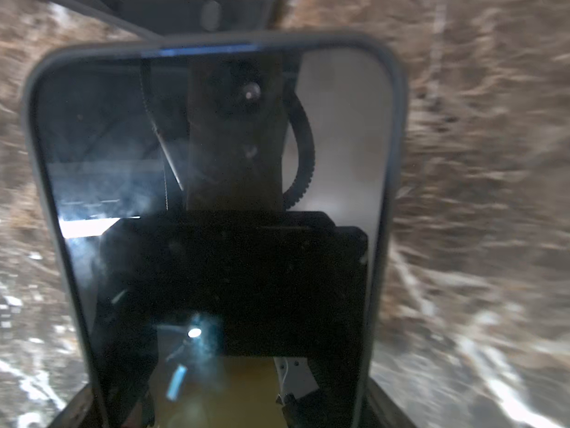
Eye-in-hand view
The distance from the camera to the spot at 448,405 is 130 millimetres.
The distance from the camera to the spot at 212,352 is 75 millimetres.
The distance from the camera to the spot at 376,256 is 72 millimetres.
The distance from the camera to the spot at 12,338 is 160 millimetres.
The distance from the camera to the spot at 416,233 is 125 millimetres.
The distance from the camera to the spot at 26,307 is 156 millimetres.
